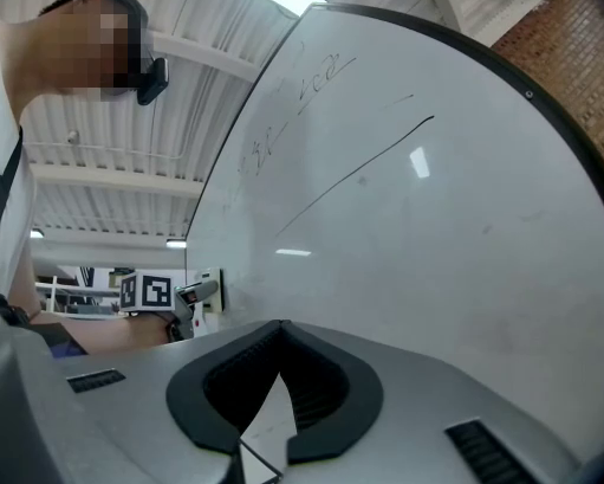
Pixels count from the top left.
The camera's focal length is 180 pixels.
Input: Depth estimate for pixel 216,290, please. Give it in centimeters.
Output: 38.2 centimeters
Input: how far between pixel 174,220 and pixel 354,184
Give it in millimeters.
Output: 3338 millimeters
